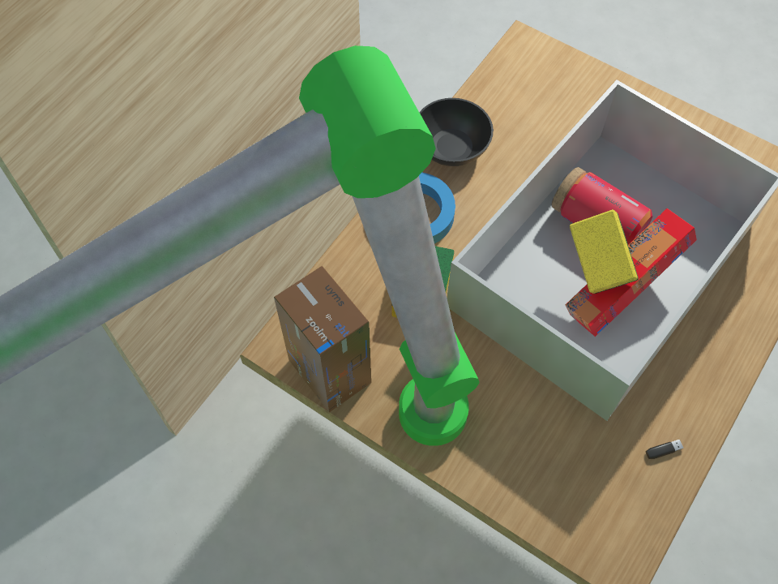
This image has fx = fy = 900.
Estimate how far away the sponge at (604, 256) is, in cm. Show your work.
True size ≈ 9.5 cm
Endpoints: (592, 217), (614, 287)
Apparent size = √((614 - 592)² + (287 - 217)²) = 73 px
Distance from the camera = focal length · true size / apparent size = 900 · 9.5 / 73 = 117.1 cm
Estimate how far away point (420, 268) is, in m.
0.741
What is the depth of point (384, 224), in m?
0.664
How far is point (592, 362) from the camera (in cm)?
106.9
